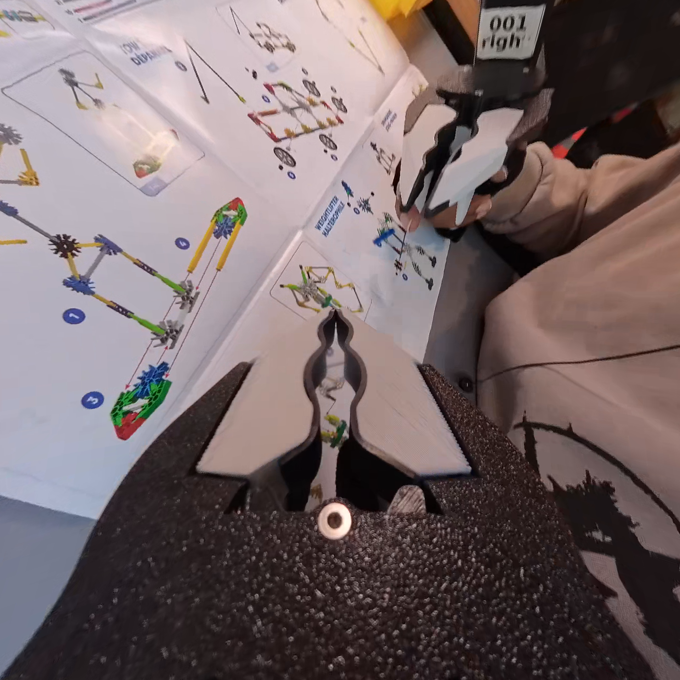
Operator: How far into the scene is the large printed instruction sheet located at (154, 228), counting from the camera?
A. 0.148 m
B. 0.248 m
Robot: A
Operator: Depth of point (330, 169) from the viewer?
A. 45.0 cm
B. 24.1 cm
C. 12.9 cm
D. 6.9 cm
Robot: B
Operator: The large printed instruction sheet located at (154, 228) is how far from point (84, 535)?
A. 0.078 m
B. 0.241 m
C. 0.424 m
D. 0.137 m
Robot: D
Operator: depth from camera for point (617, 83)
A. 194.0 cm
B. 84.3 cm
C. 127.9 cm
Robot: B
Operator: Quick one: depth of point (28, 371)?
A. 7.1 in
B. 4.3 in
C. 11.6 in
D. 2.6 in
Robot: B
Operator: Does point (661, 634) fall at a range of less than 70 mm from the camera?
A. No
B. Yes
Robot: A
